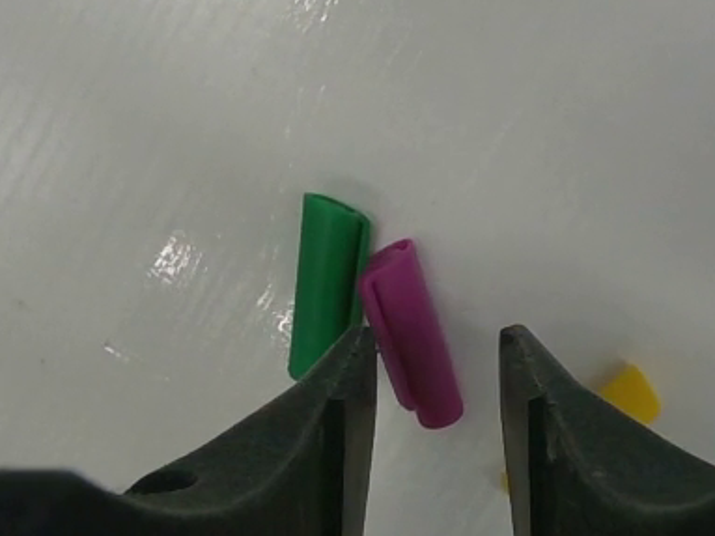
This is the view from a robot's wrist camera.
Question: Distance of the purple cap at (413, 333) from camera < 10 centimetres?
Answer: no

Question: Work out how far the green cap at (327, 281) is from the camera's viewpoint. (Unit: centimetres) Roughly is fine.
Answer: 16 centimetres

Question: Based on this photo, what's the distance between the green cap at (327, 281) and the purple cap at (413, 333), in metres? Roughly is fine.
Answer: 0.02 metres

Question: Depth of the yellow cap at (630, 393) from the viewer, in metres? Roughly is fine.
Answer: 0.16 metres

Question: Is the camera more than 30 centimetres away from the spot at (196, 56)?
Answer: no

